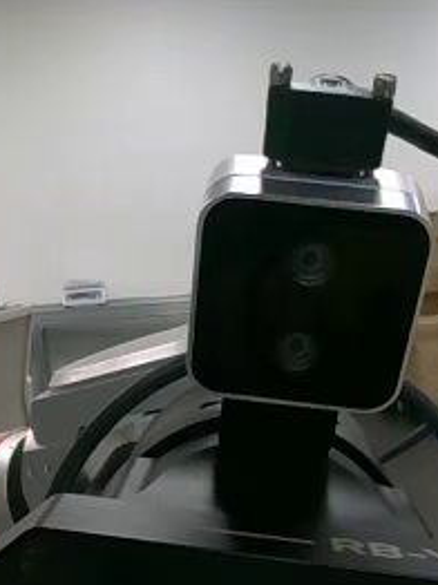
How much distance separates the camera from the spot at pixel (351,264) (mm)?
162 mm
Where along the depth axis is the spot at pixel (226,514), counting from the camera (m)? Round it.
0.17 m
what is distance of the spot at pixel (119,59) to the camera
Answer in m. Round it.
5.34 m
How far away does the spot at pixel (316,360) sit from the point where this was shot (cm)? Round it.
17 cm
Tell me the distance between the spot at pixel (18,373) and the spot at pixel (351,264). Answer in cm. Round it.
299 cm
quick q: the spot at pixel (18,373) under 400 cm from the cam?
yep
